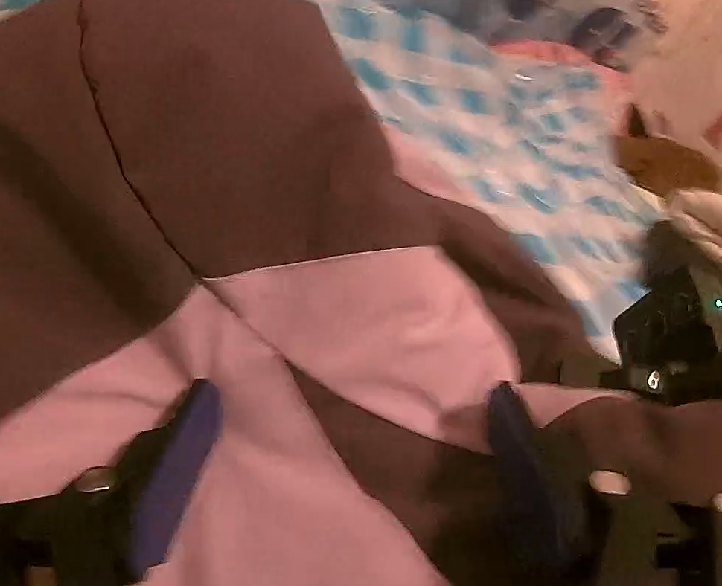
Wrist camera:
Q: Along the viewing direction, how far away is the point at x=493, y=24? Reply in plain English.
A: It's about 1.100 m away.
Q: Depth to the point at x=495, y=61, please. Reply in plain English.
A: Estimated at 0.944 m.
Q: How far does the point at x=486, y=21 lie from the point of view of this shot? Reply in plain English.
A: Somewhere near 1.088 m.
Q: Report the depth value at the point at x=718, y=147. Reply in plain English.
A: I'd estimate 1.267 m.
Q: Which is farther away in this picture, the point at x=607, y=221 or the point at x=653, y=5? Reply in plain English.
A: The point at x=653, y=5 is farther.
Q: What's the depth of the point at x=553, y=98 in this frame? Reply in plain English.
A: It's 1.080 m away.
